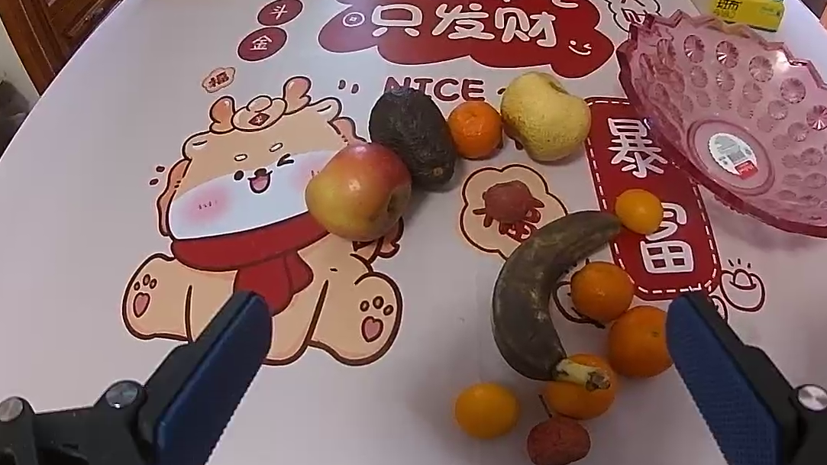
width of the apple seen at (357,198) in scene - 0.07 m.
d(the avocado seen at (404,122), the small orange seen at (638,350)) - 0.21 m.
